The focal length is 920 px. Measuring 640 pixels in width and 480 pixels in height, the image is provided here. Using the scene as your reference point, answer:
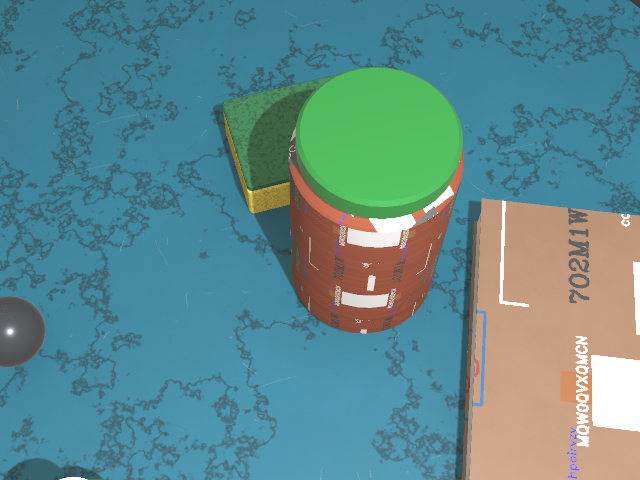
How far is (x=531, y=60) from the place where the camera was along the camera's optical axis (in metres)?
0.633

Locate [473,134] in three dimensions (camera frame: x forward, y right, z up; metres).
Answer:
(0.604, 0.101, 0.069)

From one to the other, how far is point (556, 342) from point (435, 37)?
0.801 feet

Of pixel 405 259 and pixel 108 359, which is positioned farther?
pixel 108 359

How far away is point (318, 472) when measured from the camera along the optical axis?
50.0cm

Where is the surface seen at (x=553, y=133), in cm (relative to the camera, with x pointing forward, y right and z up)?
(60.6, 15.4, 7.0)

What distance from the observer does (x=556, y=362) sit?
1.645 ft

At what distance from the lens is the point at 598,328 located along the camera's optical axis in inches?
20.12

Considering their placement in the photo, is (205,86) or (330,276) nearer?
(330,276)

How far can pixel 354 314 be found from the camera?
1.667 ft

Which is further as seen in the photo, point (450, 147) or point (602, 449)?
point (602, 449)

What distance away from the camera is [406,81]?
1.432 ft

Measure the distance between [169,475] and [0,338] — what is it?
11.7 cm

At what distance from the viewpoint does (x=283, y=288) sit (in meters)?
0.551

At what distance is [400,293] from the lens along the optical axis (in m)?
0.491

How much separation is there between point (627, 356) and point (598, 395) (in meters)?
0.029

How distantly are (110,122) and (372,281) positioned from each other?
0.770ft
